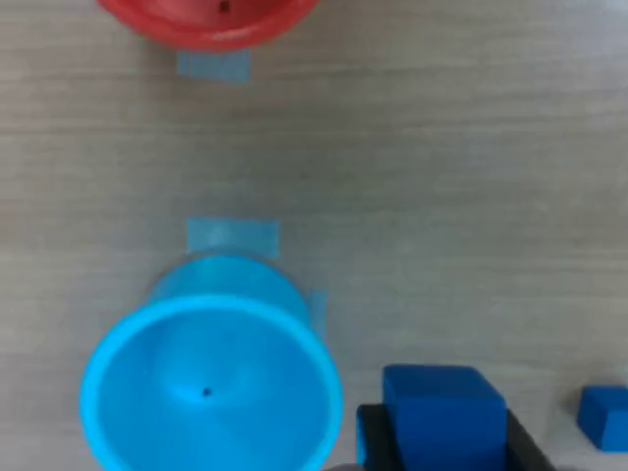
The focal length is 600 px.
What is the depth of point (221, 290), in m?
0.222
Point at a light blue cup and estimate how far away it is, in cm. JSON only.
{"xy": [217, 378], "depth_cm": 30.6}
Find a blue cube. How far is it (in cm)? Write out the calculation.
Location: (602, 414)
Edge pixels: (602, 386), (602, 450)
Apparent span = 450 − 386 = 64 px
True span ≈ 3.4 cm
Depth = focal length × true span ÷ apparent span = 600 × 3.4 ÷ 64 = 31.9 cm
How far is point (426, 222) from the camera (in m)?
0.293
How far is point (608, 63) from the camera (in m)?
0.276
